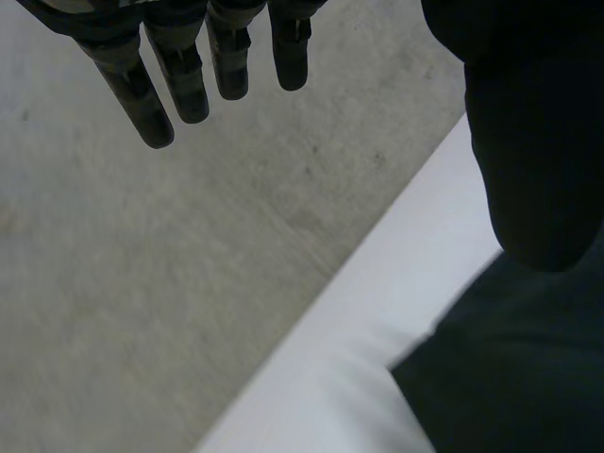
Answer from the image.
- Find the distance between the surface at (159, 334) and the camera. Report lengths in meters. Reply in plain English.
- Its depth is about 0.537 m.
- Tell me the distance from the camera to the surface at (362, 324). Report lengths in meters. Reply in plain English.
- Estimated at 0.441 m.
- Which is closer to the camera if you compare the surface at (323, 213) and the surface at (125, 363)? Reply in plain English.
- The closer one is the surface at (125, 363).
- The surface at (362, 324) is how far from the surface at (3, 248)? Report lengths in meters. Reply in plain English.
- Approximately 0.473 m.
- State how much farther from the camera the surface at (3, 248) is than the surface at (394, 438). Report lengths in meters. Reply in plain English.
- The surface at (3, 248) is 0.198 m farther back.
